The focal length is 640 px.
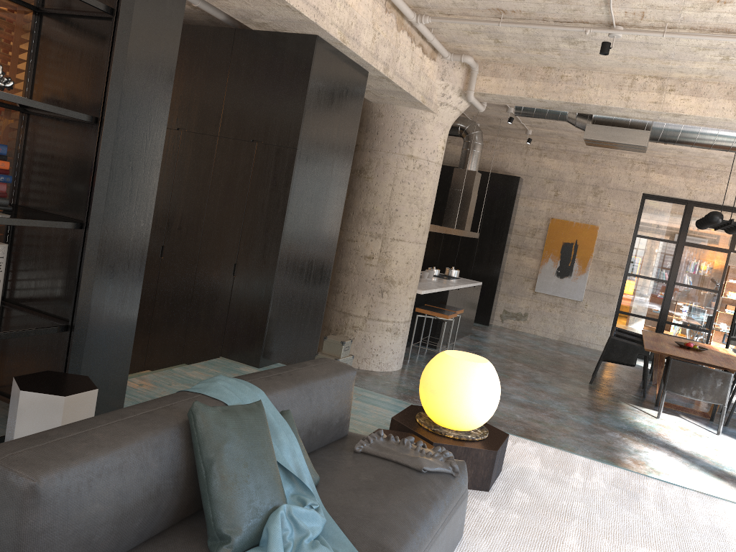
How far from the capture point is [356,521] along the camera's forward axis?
204cm

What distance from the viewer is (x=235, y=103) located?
500cm

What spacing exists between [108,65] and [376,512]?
2358 mm

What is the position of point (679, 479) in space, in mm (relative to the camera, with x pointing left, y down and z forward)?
(-2758, 1804, 5643)

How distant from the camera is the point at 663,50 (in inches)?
219

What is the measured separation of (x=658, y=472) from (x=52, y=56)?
568cm

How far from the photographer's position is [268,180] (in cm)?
491

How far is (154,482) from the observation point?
1674mm

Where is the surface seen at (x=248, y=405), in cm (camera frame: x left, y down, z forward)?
(37, 40, 198)

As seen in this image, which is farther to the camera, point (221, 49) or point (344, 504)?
point (221, 49)

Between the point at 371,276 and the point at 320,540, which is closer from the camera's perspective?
the point at 320,540

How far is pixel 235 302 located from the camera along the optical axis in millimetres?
5044

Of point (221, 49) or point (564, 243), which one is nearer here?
point (221, 49)

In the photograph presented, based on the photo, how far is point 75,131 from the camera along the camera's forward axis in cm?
321

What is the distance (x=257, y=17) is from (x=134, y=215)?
2.01 metres

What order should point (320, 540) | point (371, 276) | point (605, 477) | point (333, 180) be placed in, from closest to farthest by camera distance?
1. point (320, 540)
2. point (605, 477)
3. point (333, 180)
4. point (371, 276)

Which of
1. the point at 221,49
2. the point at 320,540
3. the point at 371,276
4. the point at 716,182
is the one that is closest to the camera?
the point at 320,540

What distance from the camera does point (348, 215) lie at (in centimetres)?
747

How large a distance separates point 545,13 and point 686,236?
8.26 meters

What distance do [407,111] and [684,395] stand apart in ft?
15.5

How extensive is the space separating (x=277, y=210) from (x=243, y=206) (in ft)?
1.03

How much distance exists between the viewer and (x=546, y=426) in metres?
6.51

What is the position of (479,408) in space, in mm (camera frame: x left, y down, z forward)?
(-601, 718, 3451)
